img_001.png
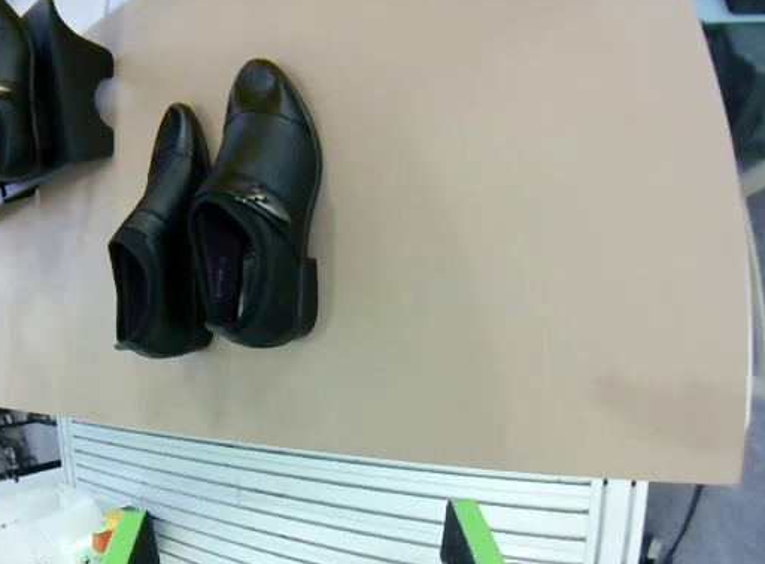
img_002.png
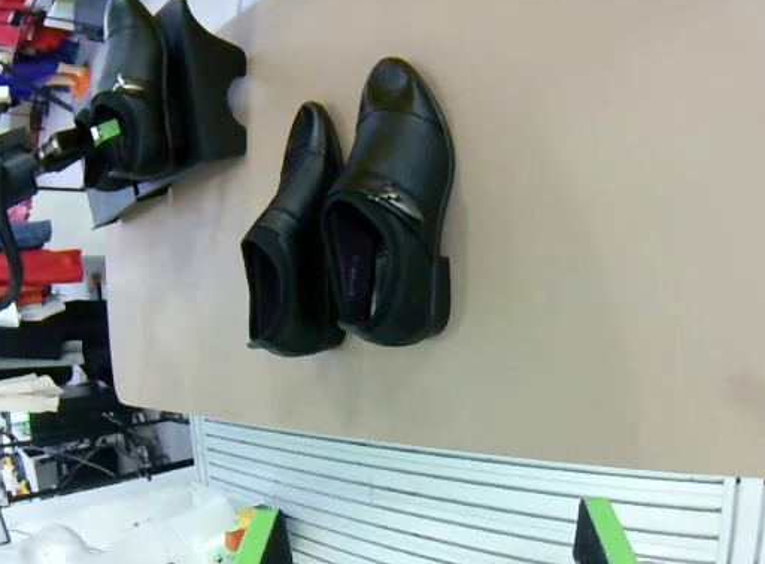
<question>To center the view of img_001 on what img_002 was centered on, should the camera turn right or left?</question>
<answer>left</answer>
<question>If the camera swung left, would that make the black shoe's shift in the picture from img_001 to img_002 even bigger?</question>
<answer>yes</answer>
